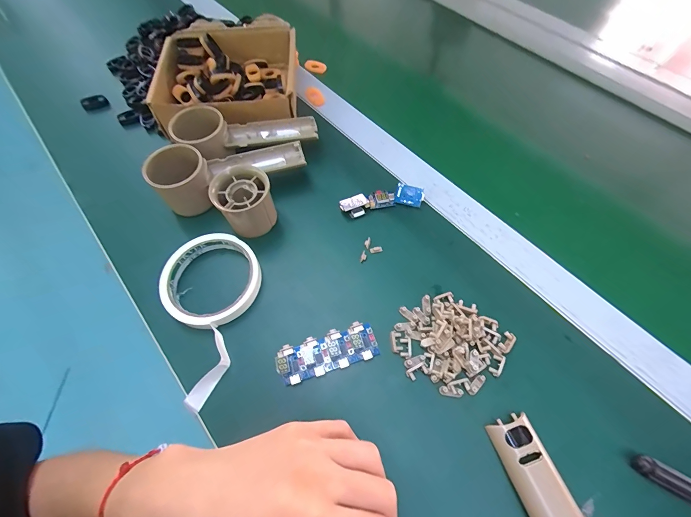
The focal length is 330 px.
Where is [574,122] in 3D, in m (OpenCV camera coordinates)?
(0.945, -0.560, 1.360)

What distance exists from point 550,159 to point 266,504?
1.743m

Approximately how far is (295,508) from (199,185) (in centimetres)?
29.0

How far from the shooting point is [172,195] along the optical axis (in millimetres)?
340

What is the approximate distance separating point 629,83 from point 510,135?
417 mm

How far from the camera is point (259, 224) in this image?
1.100ft

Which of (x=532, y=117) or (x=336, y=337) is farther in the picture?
(x=532, y=117)

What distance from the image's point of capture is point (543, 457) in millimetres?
242

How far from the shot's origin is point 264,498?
0.568 feet

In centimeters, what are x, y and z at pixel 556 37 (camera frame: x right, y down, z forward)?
(72.7, -76.0, 113.5)

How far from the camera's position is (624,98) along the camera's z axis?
3.954 feet

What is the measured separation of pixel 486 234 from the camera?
347 millimetres

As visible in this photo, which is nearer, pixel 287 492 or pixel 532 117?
pixel 287 492

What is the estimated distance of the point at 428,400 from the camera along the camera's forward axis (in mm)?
275

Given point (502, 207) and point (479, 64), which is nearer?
point (479, 64)

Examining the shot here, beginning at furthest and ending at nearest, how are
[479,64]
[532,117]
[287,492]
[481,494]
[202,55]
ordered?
[532,117] > [479,64] > [202,55] > [481,494] > [287,492]

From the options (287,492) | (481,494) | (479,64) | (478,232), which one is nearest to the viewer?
(287,492)

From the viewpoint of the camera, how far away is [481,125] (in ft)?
4.626

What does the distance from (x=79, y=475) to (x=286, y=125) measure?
1.235ft

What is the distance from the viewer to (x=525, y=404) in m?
0.274

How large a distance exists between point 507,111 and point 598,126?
35.2 cm

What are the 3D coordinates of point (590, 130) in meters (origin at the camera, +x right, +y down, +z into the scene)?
(1.008, -0.527, 1.362)

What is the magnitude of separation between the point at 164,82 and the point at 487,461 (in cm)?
50.0
